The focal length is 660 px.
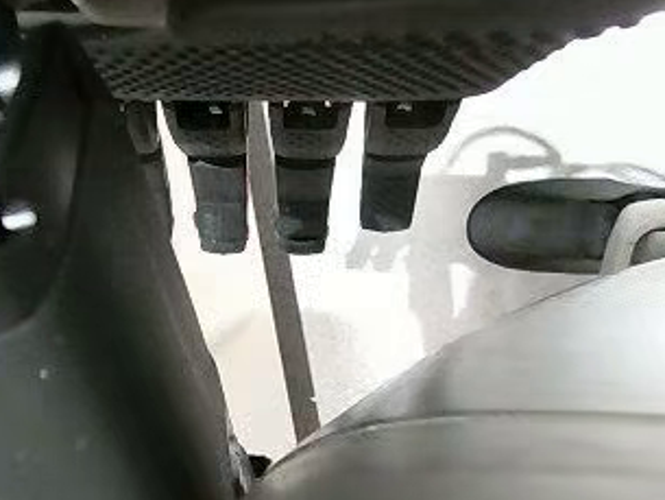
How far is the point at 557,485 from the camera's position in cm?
8.5

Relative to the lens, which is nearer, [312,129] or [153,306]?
[153,306]

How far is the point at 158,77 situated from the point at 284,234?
11.2 centimetres

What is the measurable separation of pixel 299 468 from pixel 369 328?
61.0 centimetres

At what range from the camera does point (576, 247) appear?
53.5 centimetres

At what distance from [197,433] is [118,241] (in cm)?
2.4

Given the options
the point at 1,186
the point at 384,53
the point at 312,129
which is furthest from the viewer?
the point at 312,129

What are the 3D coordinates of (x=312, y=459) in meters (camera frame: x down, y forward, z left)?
(0.031, 0.094, 0.003)

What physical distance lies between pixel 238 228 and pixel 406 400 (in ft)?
0.281

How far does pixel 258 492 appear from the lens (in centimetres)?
8.5

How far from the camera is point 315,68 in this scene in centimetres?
7.9

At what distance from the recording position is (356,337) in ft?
2.308

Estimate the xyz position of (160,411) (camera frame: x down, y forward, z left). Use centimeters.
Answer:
(1.7, 6.5, 1.8)

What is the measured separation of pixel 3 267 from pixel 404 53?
0.047 meters

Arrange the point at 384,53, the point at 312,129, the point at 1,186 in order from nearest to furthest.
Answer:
the point at 1,186
the point at 384,53
the point at 312,129

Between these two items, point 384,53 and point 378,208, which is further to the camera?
point 378,208

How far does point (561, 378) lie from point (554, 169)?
1.812 ft

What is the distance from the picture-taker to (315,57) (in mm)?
76

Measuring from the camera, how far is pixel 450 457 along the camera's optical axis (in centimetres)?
9.1

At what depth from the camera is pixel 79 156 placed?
56 mm

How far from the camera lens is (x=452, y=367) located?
0.121 m

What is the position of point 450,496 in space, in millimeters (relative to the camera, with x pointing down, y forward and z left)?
(31, 81, -15)
